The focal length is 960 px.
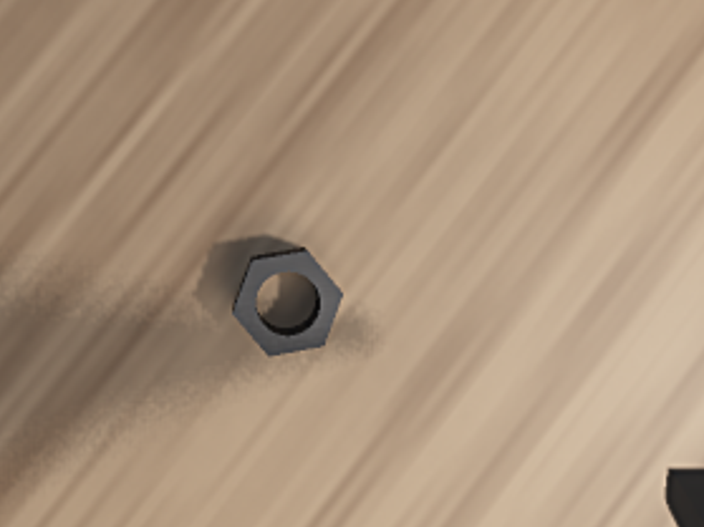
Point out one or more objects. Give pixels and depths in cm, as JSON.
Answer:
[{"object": "nut", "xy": [306, 329], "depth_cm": 15.9}]

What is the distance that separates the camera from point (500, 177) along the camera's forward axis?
0.554 ft

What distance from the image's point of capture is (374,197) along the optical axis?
16.6 centimetres

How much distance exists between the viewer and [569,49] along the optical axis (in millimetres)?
168

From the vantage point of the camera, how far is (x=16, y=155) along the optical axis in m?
0.16
